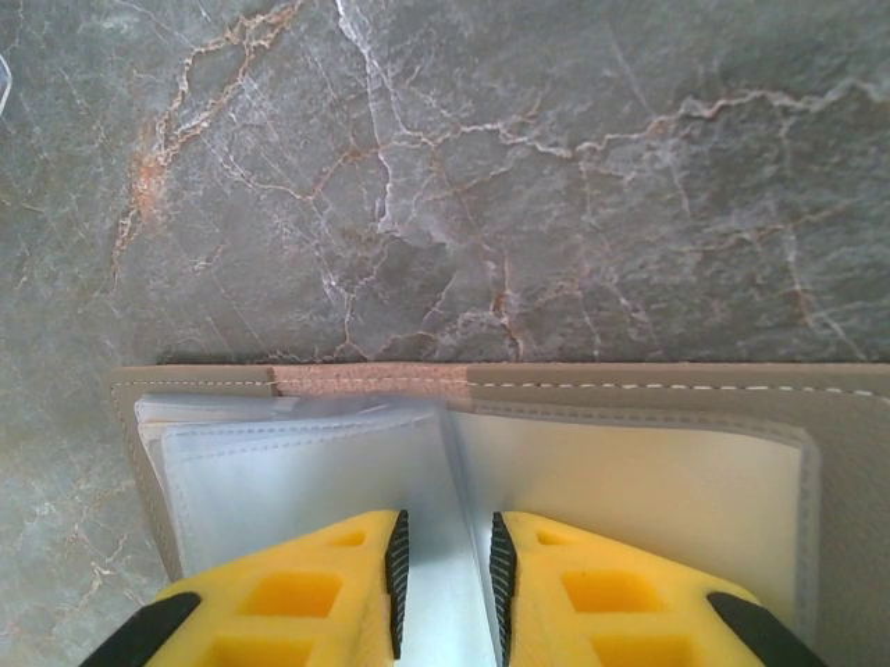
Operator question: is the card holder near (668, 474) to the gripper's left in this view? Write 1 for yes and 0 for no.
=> 0
